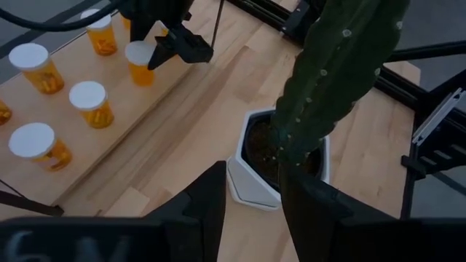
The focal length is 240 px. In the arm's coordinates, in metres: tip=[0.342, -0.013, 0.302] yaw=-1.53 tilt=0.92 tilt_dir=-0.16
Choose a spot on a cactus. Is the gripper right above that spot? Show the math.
Cactus: at (353, 36)
Going straight down, the gripper lands at: (192, 244)
Offset right in the image: about 0.067 m
Offset up in the image: about 0.096 m
Image right, in the arm's axes = (cos(yaw), sin(yaw)) = (cos(-1.53), sin(-1.53)) = (0.041, -0.999)
Image up, in the arm's axes = (-sin(yaw), cos(yaw)) = (0.999, 0.041)
Move = offset right * image right + offset up * image up = 0.067 * (0.041, -0.999) + 0.096 * (0.999, 0.041) = (0.099, -0.063) m
New position = tip + move = (0.342, -0.013) + (0.099, -0.063) = (0.441, -0.076) m
Length of the move = sqrt(0.099^2 + (-0.063)^2) = 0.117 m
Lined up (within 0.02 m)? 0.117 >= 0.02, so no
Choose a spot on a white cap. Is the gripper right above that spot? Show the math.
White cap: at (31, 143)
Going straight down, the gripper lands at: (192, 244)
Offset right in the image: about -0.207 m
Offset up in the image: about 0.093 m
Image right, in the arm's axes = (cos(yaw), sin(yaw)) = (cos(-1.53), sin(-1.53)) = (0.041, -0.999)
Image up, in the arm's axes = (-sin(yaw), cos(yaw)) = (0.999, 0.041)
Move = offset right * image right + offset up * image up = -0.207 * (0.041, -0.999) + 0.093 * (0.999, 0.041) = (0.084, 0.211) m
New position = tip + move = (0.342, -0.013) + (0.084, 0.211) = (0.426, 0.198) m
Length of the move = sqrt(0.084^2 + 0.211^2) = 0.227 m
Lined up (within 0.02 m)? 0.227 >= 0.02, so no
